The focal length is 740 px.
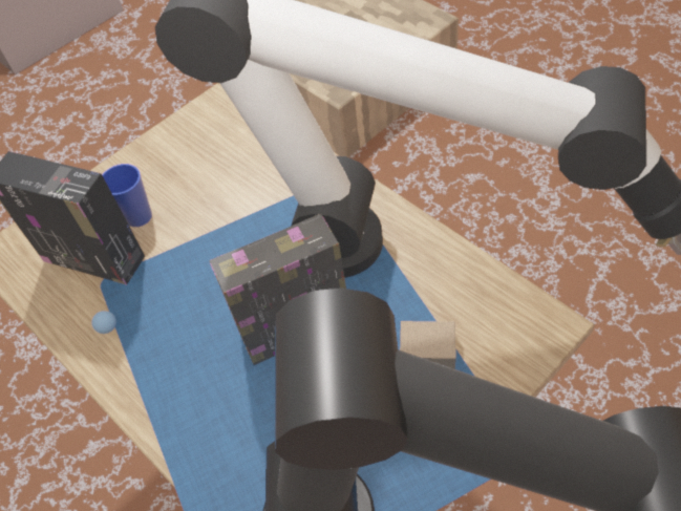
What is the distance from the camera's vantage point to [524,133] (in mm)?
926

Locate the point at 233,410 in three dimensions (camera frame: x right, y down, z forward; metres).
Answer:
(-0.153, 0.222, 1.064)

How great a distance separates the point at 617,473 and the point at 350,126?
5.283 feet

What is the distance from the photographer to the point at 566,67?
2.380 metres

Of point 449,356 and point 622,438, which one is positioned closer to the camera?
point 622,438

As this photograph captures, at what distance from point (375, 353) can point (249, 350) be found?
494mm

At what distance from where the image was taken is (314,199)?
1.074 metres

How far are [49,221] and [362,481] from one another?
60.3 centimetres

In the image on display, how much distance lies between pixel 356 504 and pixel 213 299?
44.5 cm

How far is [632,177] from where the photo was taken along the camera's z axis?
93.1 centimetres

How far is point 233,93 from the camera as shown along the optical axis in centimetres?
93.8

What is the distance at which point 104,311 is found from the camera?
3.782ft

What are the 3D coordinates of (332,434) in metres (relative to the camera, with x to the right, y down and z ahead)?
(-0.007, 0.142, 0.586)

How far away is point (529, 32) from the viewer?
98.49 inches

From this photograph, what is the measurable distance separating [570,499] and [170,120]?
3.464ft

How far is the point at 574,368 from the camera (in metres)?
1.755

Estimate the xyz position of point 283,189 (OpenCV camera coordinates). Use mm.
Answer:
(-100, -116, 1307)

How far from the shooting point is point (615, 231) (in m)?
1.979

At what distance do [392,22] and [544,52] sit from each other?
0.543 metres
